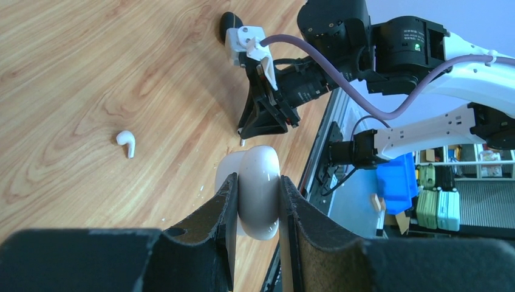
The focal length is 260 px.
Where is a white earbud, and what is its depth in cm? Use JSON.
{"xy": [126, 138], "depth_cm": 28.9}
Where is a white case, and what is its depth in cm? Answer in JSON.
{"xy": [447, 215], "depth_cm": 355.4}
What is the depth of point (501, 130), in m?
0.392
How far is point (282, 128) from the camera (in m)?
0.406
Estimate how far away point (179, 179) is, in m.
0.352
